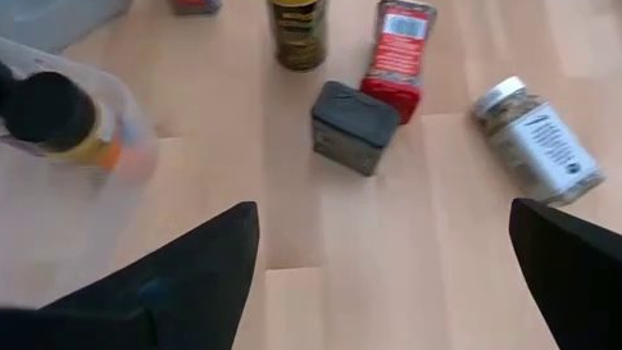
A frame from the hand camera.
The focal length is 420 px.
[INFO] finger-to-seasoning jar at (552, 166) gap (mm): 258
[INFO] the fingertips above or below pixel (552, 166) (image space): below
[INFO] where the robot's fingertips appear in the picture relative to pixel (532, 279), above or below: above
